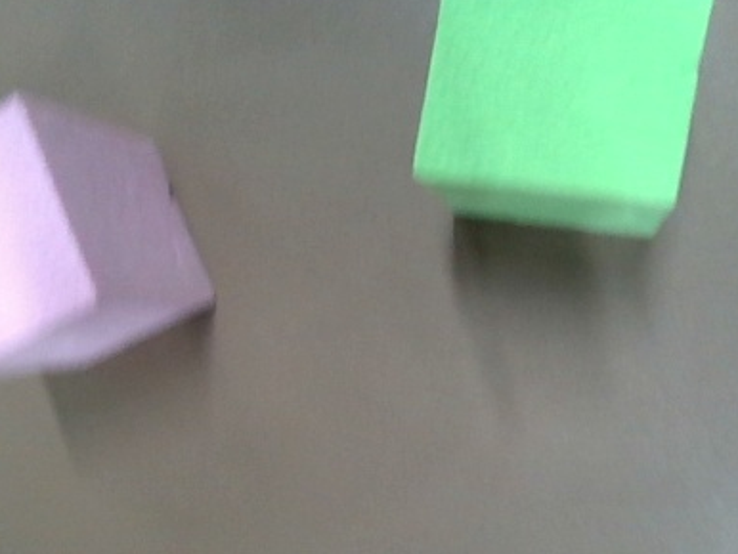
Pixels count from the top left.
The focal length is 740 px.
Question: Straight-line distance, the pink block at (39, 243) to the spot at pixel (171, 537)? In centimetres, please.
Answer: 11.9 centimeters

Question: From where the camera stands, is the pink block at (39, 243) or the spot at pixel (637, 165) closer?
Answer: the spot at pixel (637, 165)

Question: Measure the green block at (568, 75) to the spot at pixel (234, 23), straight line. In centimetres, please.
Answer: 13.2 centimeters

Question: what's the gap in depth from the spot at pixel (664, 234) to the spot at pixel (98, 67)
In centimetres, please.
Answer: 5.4 centimeters

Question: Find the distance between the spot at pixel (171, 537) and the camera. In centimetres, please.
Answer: 26.1 centimeters

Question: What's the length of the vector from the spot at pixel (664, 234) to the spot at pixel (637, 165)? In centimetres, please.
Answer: 6.1 centimeters

